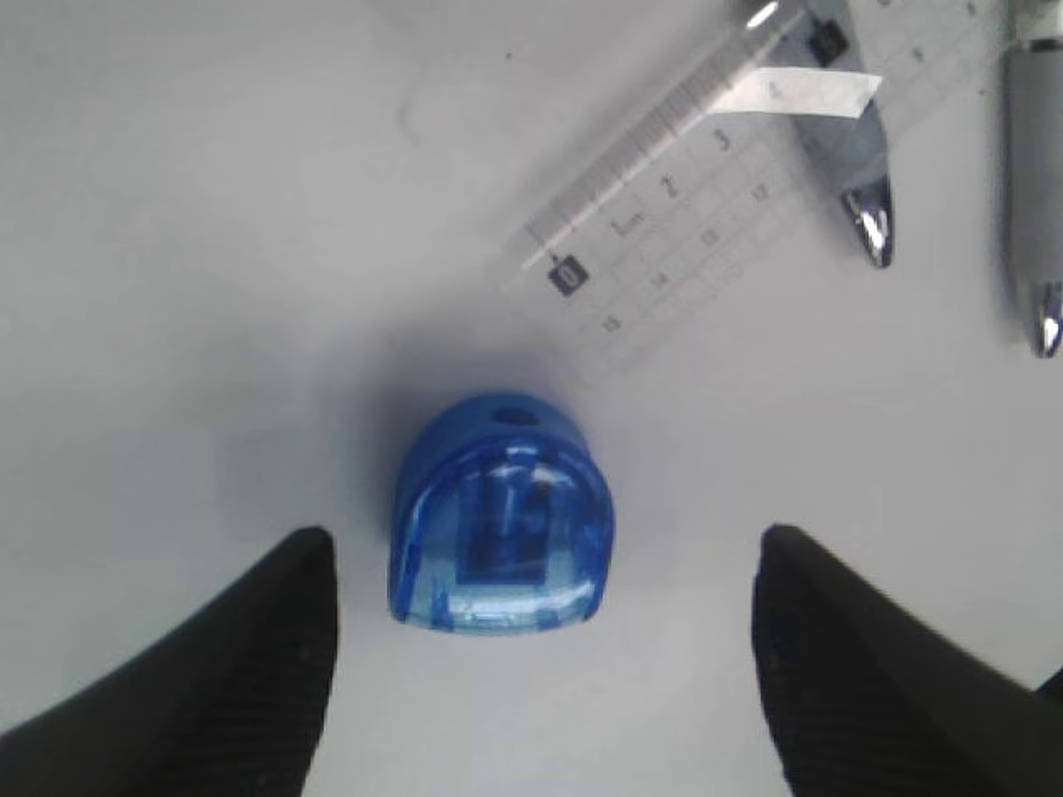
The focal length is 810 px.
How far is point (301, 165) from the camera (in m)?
0.121
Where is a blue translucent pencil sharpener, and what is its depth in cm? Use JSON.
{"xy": [504, 505], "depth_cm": 12.8}
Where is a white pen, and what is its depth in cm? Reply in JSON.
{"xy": [1035, 62], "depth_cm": 12.9}
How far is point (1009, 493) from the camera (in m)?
0.166
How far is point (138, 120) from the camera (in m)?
0.115
